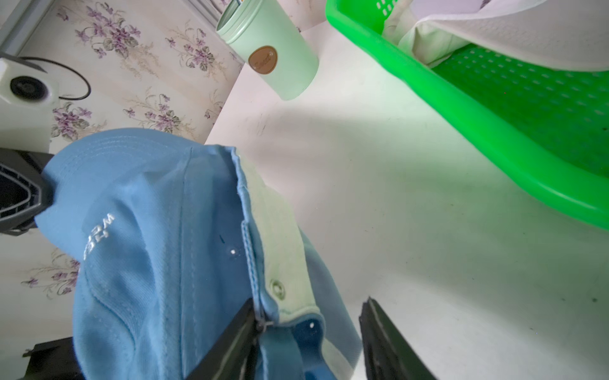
On which side, left or right, of the fingers is the brim at (98,148)? Answer: Left.
Find the depth of the brim at (98,148). A rough figure will do. Don't use digits. Answer: Eighteen centimetres.
Where is the brim at (98,148) vertically relative to where my hand is pointing, in the wrist camera image? A rough figure will do. Don't use digits. Answer: Up by four centimetres.
